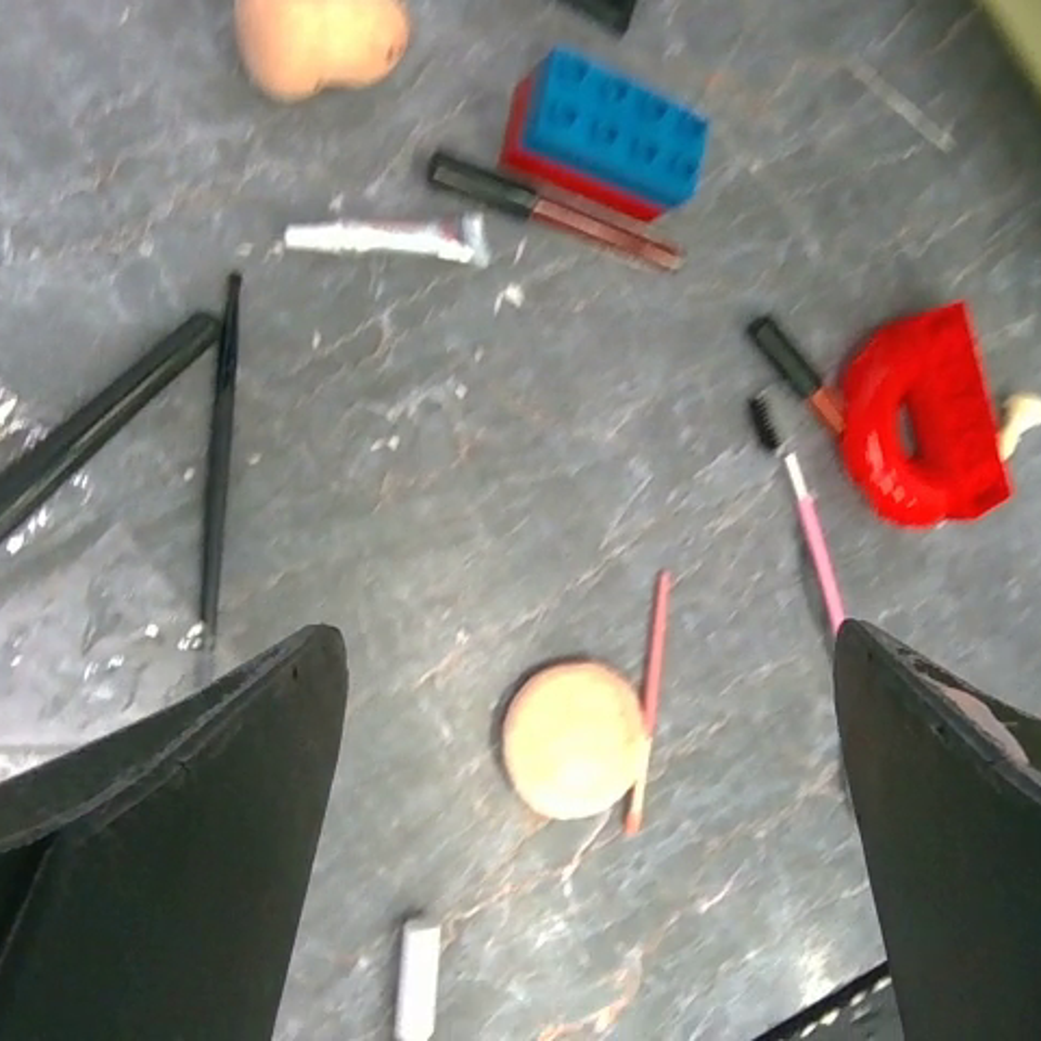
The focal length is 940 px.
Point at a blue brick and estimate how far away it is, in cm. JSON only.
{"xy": [606, 129], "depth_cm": 32.4}
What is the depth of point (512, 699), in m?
0.351
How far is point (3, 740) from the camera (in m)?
0.283
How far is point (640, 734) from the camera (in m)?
0.368
